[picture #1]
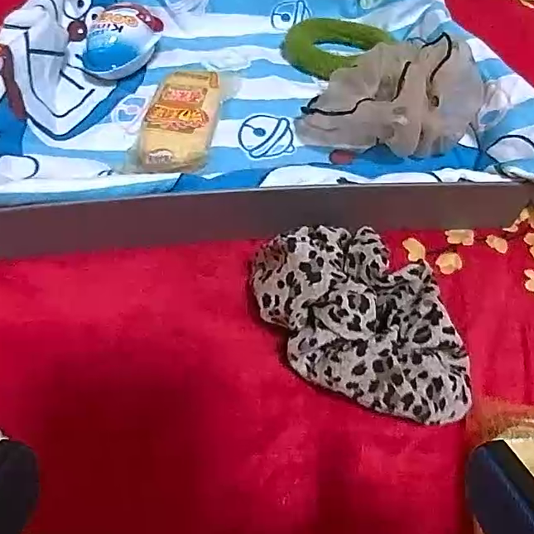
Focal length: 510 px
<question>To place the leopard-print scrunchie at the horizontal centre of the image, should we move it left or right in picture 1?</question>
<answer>left</answer>
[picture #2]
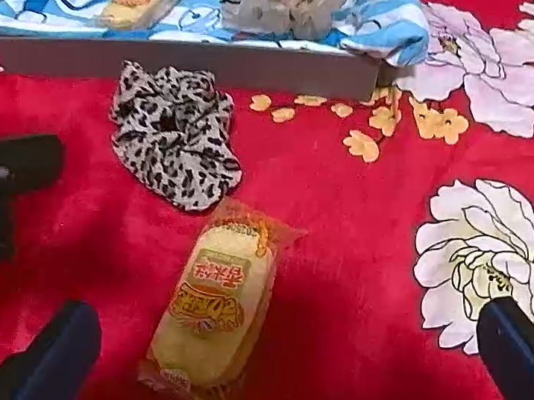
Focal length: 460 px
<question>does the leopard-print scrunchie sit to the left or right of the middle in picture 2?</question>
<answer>left</answer>
